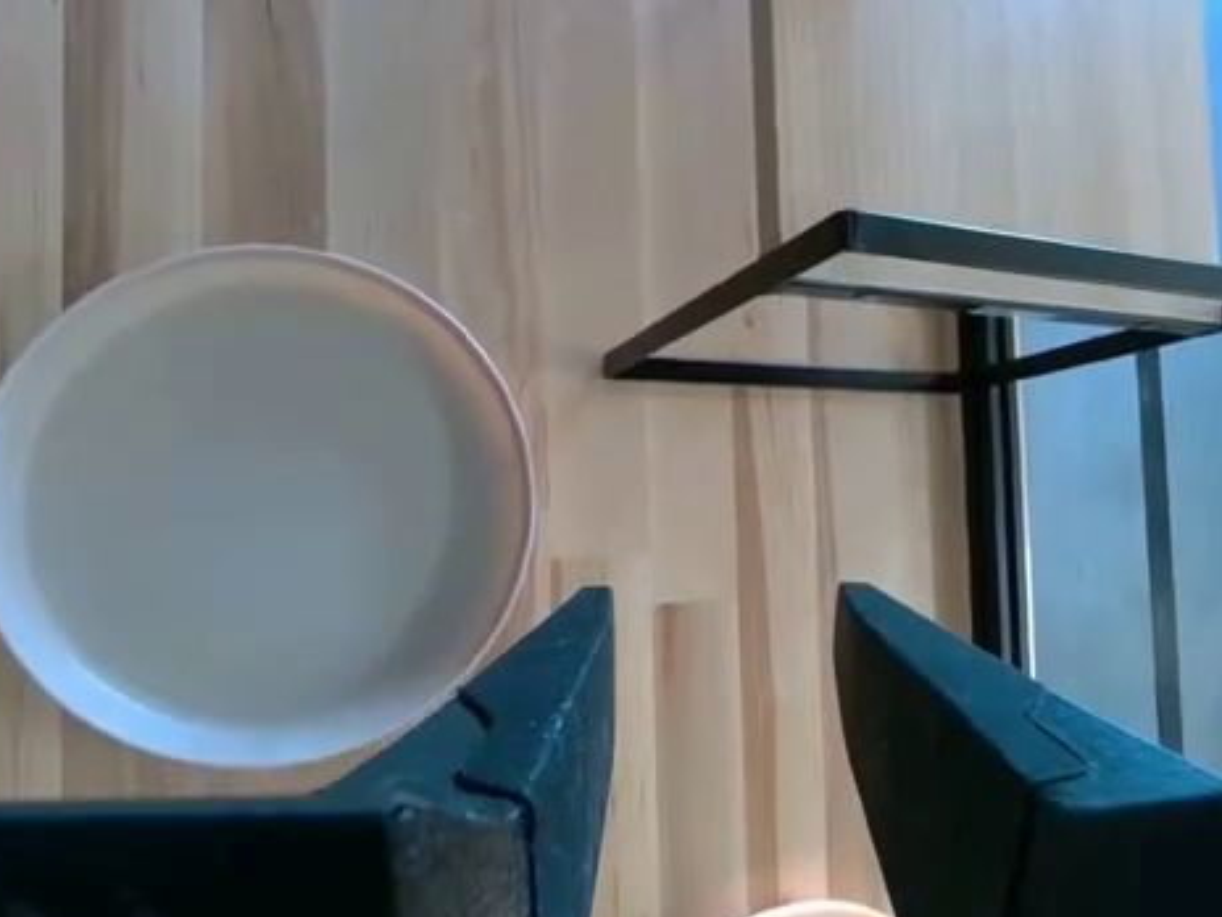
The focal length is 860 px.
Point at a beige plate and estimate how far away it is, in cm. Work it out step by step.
Pixel: (254, 501)
Endpoints: (180, 254), (319, 757)
Size in the image = √((319 − 180)² + (757 − 254)²) = 522 px
Physical size ≈ 18.8 cm
Distance = focal length × physical size ÷ size in the image = 860 × 18.8 ÷ 522 = 31.0 cm
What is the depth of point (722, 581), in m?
0.397
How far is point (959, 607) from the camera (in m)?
0.453
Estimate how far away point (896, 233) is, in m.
0.223
